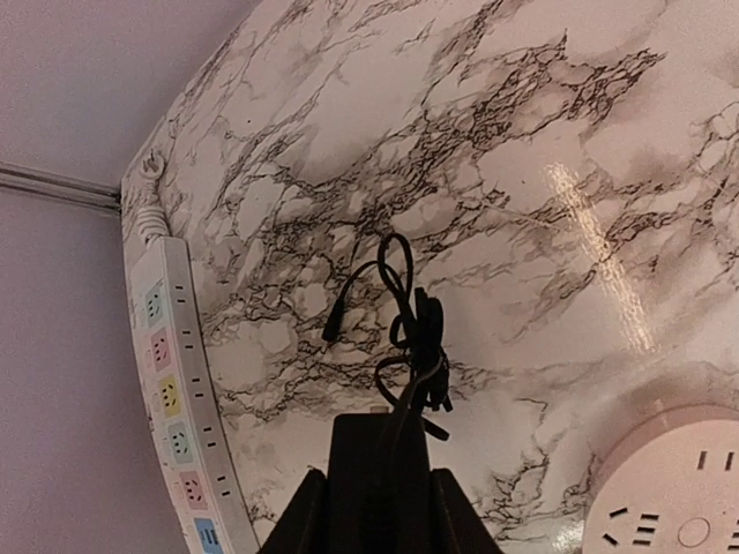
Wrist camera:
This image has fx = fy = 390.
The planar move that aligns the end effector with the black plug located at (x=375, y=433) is 0.0 inches left and 0.5 inches up.
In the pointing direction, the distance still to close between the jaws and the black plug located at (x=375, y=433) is 0.4 inches.
